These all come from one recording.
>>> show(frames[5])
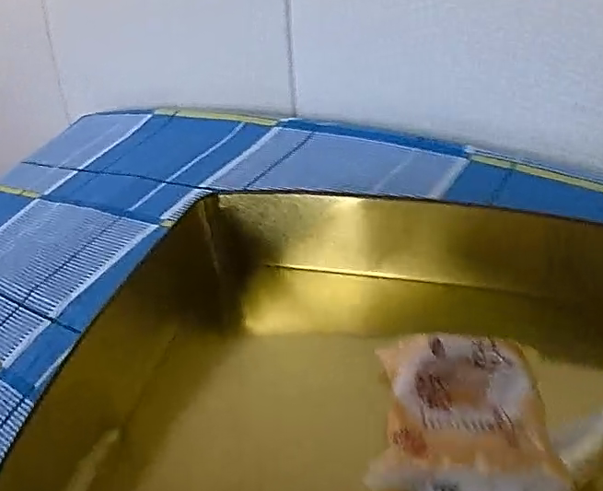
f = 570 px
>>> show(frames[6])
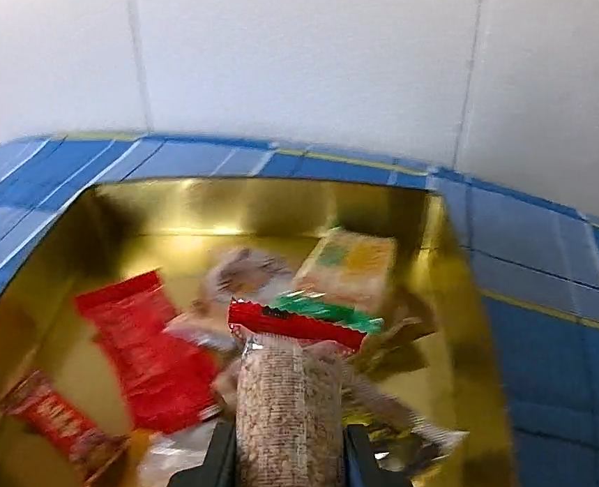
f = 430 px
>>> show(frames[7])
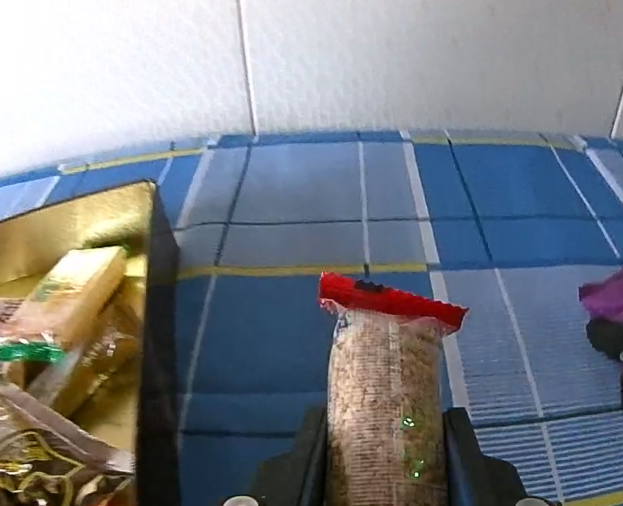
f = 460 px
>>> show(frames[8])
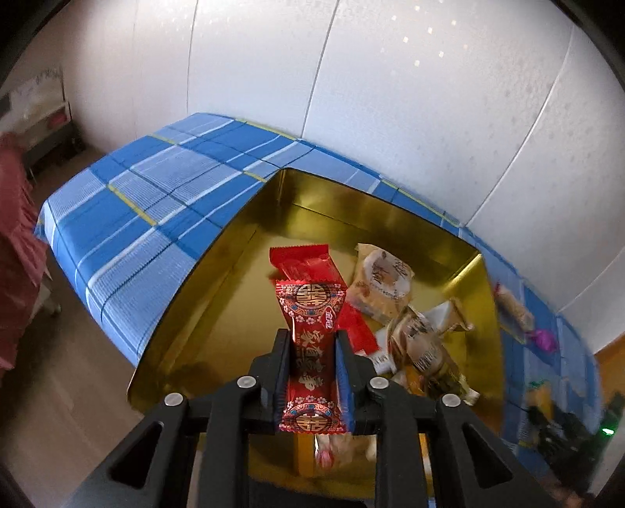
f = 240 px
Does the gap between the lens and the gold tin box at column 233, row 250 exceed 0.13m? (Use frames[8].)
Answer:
yes
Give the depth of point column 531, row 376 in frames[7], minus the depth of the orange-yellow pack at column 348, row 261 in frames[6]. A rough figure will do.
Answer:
-0.05m
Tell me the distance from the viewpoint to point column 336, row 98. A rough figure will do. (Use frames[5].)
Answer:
about 0.50m
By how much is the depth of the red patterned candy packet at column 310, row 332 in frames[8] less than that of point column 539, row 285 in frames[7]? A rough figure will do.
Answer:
0.16m
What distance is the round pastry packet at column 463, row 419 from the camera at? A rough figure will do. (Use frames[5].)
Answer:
about 0.19m
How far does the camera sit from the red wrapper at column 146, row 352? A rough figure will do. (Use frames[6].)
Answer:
about 0.22m
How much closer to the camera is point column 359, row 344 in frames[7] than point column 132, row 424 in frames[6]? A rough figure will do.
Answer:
0.09m
